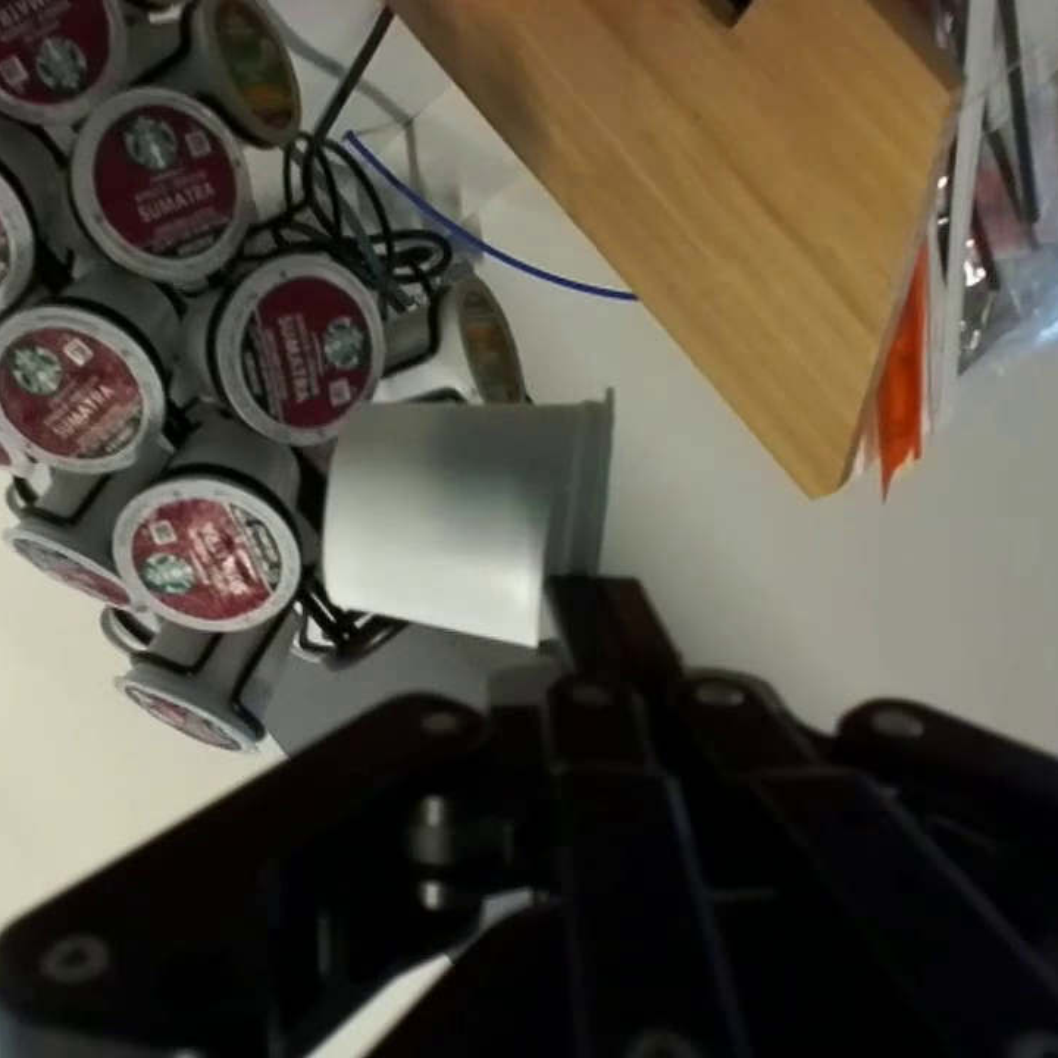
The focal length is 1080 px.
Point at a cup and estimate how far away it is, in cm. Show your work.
Location: (466, 490)
Opposite edges: (327, 499), (602, 522)
Apparent span = √((602 - 327)² + (522 - 499)²) = 276 px
Physical span ≈ 4.6 cm
Depth = focal length × physical span / apparent span = 1080 × 4.6 / 276 = 18.0 cm
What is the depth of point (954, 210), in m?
0.354
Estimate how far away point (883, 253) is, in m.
0.303
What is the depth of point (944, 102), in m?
0.254
